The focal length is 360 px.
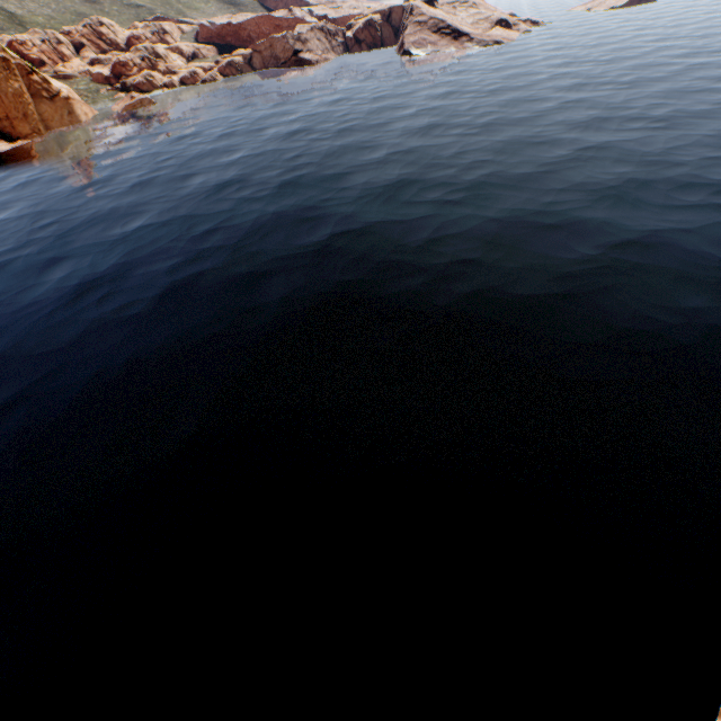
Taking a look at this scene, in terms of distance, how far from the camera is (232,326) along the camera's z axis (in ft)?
74.2

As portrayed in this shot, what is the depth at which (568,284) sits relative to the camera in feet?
72.6

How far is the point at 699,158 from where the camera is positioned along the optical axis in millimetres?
33000

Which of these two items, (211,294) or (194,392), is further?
(211,294)

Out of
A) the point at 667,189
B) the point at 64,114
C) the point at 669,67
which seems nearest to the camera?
the point at 667,189

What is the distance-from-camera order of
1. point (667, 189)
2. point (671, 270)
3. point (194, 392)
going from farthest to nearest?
point (667, 189) > point (671, 270) > point (194, 392)

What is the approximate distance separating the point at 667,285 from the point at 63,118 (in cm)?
10882

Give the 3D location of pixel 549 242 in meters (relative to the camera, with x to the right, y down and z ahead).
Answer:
(13.44, -8.38, 25.67)

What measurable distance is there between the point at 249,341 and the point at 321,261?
9175mm

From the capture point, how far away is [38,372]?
842 inches

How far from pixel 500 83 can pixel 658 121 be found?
31.8m

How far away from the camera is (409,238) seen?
92.2ft

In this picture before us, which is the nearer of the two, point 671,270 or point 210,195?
point 671,270

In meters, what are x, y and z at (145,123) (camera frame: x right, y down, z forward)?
(-42.12, -46.54, 70.75)

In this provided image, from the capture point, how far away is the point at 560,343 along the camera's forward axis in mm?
18797

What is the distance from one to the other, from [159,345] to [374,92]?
7013 centimetres

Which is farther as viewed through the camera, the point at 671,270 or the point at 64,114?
the point at 64,114

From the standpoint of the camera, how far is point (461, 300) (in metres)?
22.1

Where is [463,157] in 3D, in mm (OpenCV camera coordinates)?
(11286, -22263, 39469)

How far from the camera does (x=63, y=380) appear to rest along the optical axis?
2069 centimetres

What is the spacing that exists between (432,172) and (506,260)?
17982 mm

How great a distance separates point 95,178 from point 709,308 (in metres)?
64.8

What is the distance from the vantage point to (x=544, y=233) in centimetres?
2659
